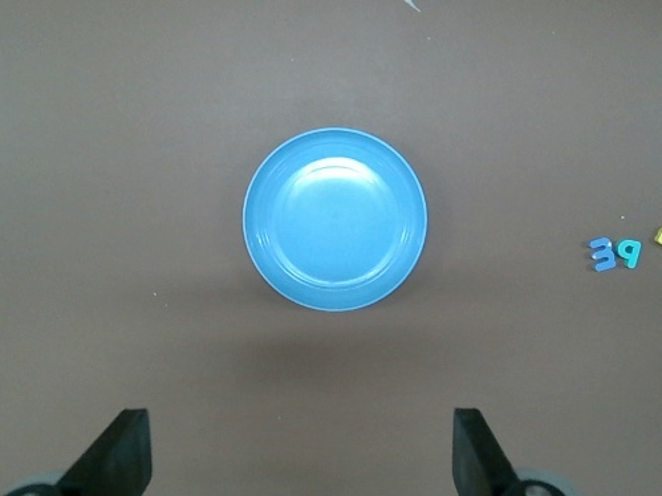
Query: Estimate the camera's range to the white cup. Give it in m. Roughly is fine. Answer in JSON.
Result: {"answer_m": null}
Query: Locate a blue plate and estimate the distance from the camera (m). Answer in JSON.
Result: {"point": [334, 222], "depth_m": 0.57}
Query: At what distance from the camera does the spot at pixel (368, 244) appear in m? Roughly is fine. Answer in JSON.
Result: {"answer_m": 0.57}
